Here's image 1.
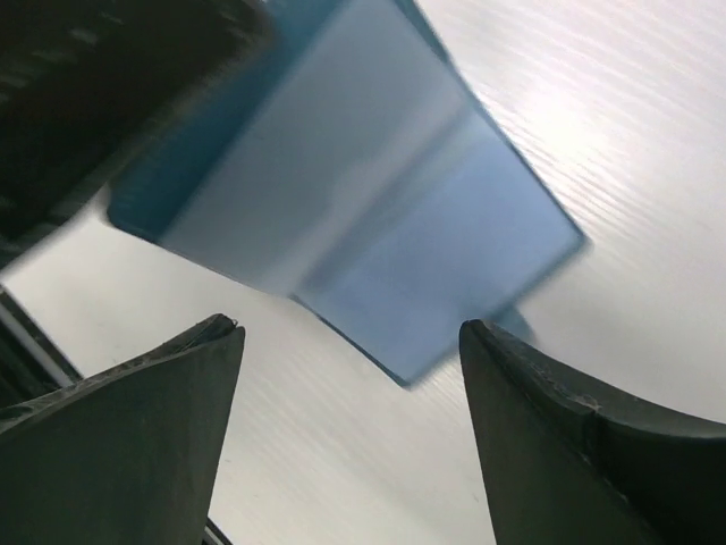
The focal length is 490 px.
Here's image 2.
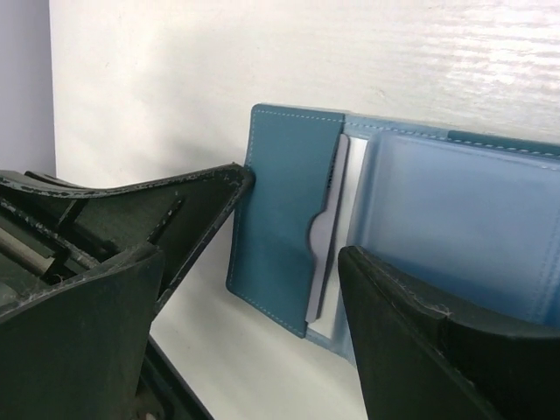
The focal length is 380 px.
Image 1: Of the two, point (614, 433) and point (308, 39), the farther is point (308, 39).
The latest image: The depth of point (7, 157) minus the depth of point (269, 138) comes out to 30.2 cm.
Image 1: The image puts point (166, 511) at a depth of 9.2 cm.
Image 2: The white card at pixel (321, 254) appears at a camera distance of 17.5 cm.
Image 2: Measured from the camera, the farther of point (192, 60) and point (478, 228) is point (192, 60).
